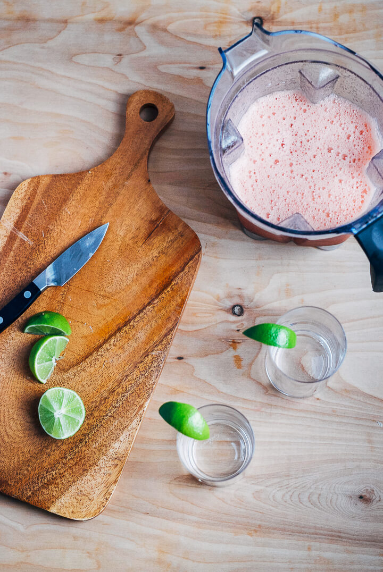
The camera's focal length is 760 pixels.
1. Give me the range from the camera to the lime slice near (272, 335).
66.3 centimetres
2. Distance from the cutting board handle near (143, 128) to the drinking glass near (307, 352)?
26.8 centimetres
3. What depth does the camera see the cutting board handle near (143, 128) at?
73.5 centimetres
4. How much jaw opening does the drinking glass near (307, 352) require?
7.2 centimetres
